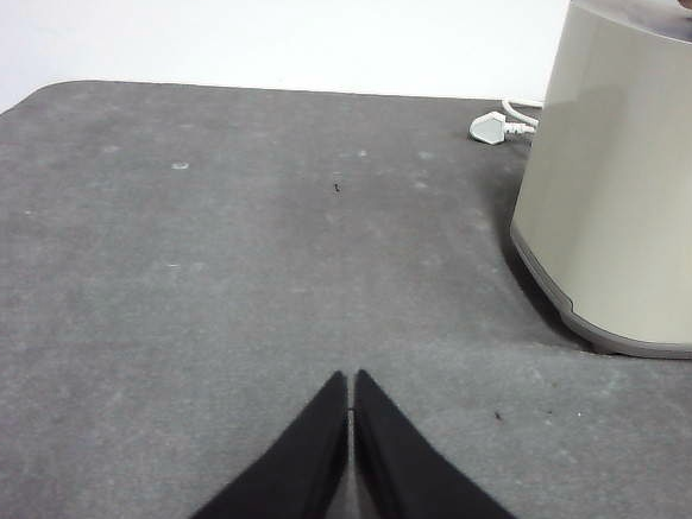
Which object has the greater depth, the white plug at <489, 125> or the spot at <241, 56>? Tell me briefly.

The spot at <241, 56>.

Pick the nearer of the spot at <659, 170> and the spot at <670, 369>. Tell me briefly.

The closer one is the spot at <659, 170>.

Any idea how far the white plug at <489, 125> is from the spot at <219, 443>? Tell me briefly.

About 46.4 centimeters apart.

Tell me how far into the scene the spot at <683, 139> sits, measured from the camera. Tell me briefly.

The camera is 23.5 centimeters from the spot at <683, 139>.

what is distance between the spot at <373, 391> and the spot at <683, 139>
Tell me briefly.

That's roughly 20.5 centimeters.

